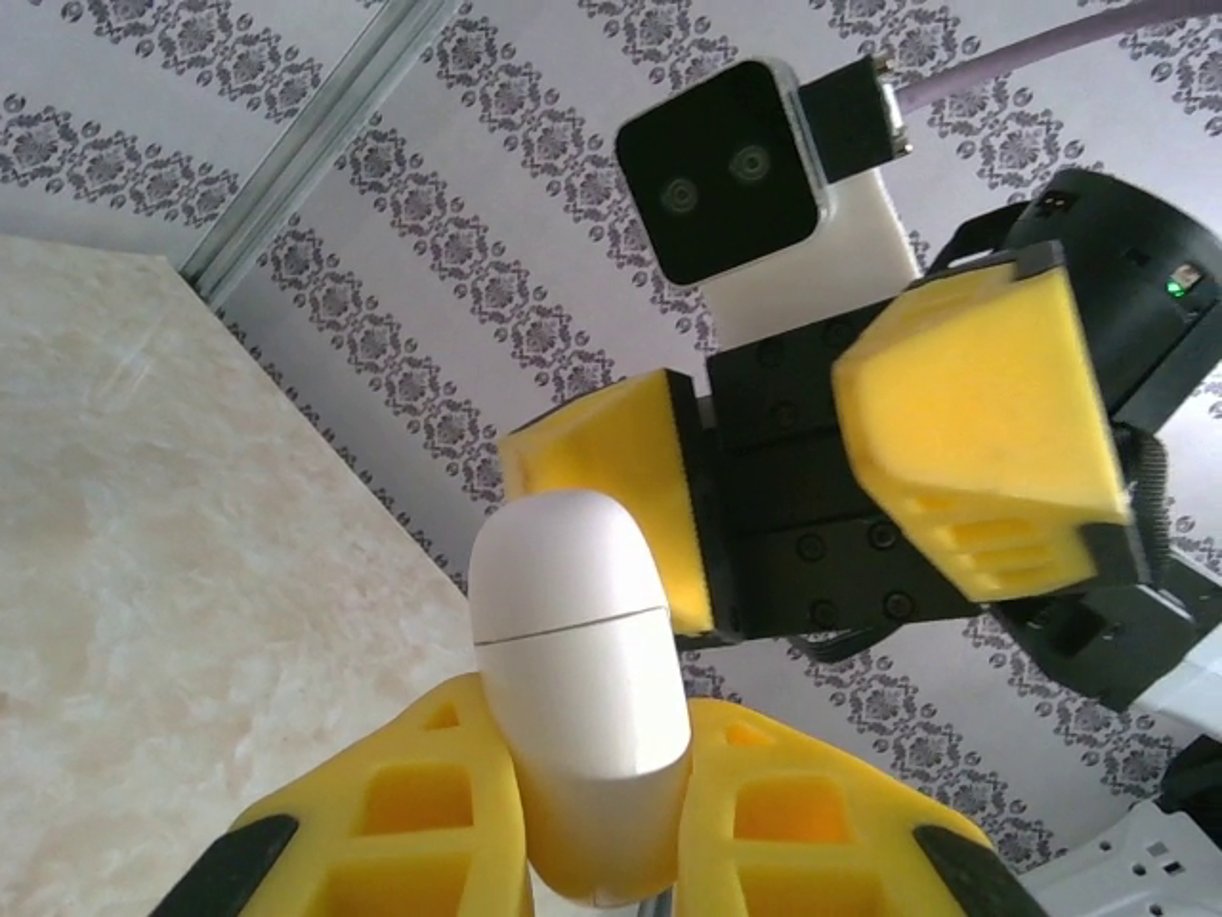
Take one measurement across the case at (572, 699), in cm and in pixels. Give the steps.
Real size: about 1.9 cm
Endpoints: (495, 716), (680, 677)
Apparent size = sqrt((680 - 495)^2 + (716 - 677)^2) = 189 px
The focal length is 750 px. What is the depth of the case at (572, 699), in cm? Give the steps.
Distance from the camera = focal length * real size / apparent size = 750 * 1.9 / 189 = 7.5 cm
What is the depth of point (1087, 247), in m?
0.200
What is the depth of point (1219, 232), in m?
0.586
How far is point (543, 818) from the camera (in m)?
0.073
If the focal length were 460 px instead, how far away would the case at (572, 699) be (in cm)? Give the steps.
Distance from the camera = focal length * real size / apparent size = 460 * 1.9 / 189 = 4.6 cm
